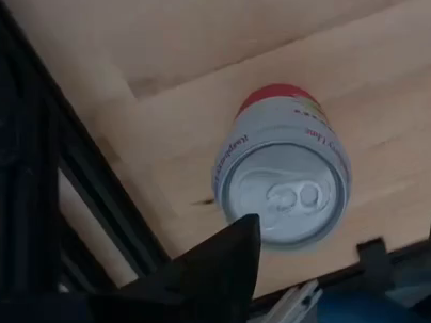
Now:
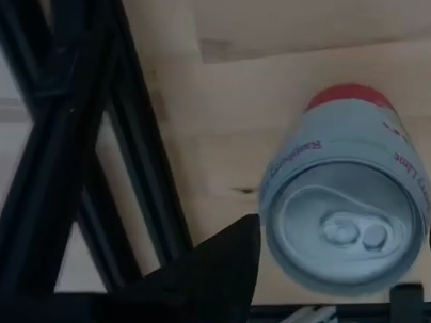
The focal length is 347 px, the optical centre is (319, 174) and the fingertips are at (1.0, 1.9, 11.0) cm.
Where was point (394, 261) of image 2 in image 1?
[330, 210]
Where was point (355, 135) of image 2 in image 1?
[273, 125]
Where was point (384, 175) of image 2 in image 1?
[301, 147]
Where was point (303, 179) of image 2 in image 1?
[242, 167]
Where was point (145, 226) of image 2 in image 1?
[123, 258]
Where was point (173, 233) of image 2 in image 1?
[150, 256]
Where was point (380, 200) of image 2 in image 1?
[304, 167]
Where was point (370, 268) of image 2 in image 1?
[313, 221]
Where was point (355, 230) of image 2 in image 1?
[293, 195]
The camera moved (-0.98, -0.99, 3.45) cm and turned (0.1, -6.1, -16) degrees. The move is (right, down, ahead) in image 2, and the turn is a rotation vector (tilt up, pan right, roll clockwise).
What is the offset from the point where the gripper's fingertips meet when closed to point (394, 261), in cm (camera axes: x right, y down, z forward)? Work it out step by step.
Same point in image 1: (330, 210)
Lens distortion: small
Without the rotation = (330, 210) rotated by (-0.1, 6.1, 16) degrees = (356, 218)
Parallax in y = 218 - 261 = -43 px
Pixels from centre = 218 - 174 = 44 px
Depth = (focal length * move down - pixels from centre * move ahead) / parallax = (347 * (-0.99) - 44 * 3.45) / (-43) = (-343.53 - 151.8) / (-43) = -495.33 / (-43) = 11.5 cm
Right of the camera = (x - centre x) * depth / focal length = (394 - 319) * 11.5 / 347 = 2.5 cm
Down from the camera = (y - centre y) * depth / focal length = (261 - 174) * 11.5 / 347 = 2.9 cm
Offset = (right, down, depth) - fingertips = (2.5, 2.9, 11.5) - (1.0, 1.9, 11.0) = (1.5, 1.0, 0.5) cm
Between the fingers? maybe
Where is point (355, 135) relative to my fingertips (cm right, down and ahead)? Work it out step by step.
Same point in image 1: (273, 125)
Lens distortion: small
Without the rotation = (273, 125) rotated by (-0.1, 6.1, 16) degrees = (325, 120)
Parallax in x = 325 - 355 = -30 px
Pixels from centre = 325 - 319 = 6 px
Depth = (focal length * move right - pixels from centre * move ahead) / parallax = (347 * (-0.98) - 6 * 3.45) / (-30) = (-340.06 - 20.7) / (-30) = -360.76 / (-30) = 12.0 cm
Right of the camera = (x - centre x) * depth / focal length = (355 - 319) * 12.0 / 347 = 1.2 cm
Down from the camera = (y - centre y) * depth / focal length = (135 - 174) * 12.0 / 347 = -1.3 cm
Offset = (right, down, depth) - fingertips = (1.2, -1.3, 12.0) - (1.0, 1.9, 11.0) = (0.2, -3.2, 1.0) cm
Between the fingers? no
